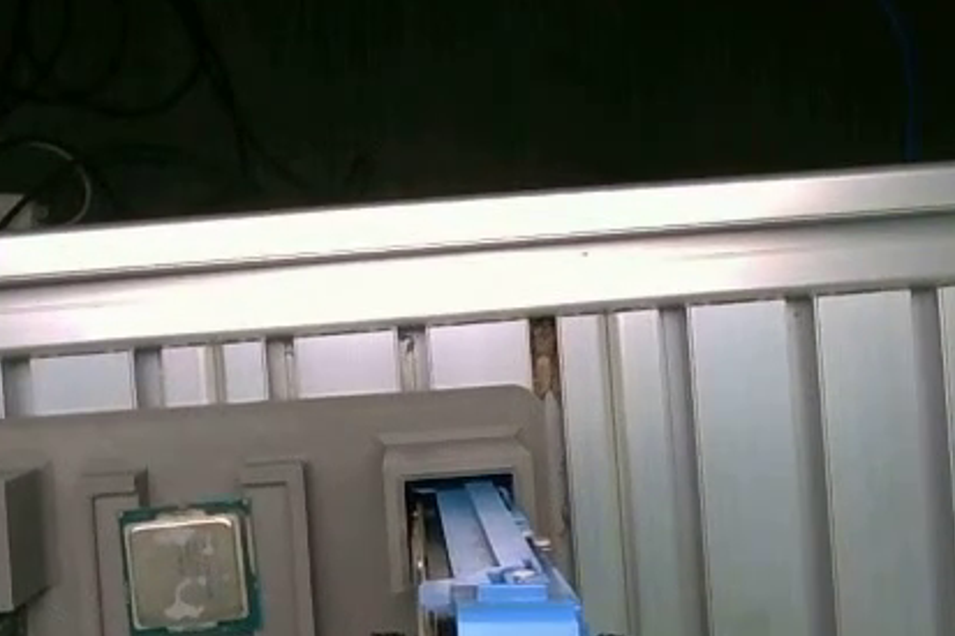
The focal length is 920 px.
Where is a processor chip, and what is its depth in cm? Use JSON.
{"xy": [190, 563], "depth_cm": 25.3}
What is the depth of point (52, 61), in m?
1.09
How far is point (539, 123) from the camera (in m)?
1.10
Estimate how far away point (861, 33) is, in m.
1.11
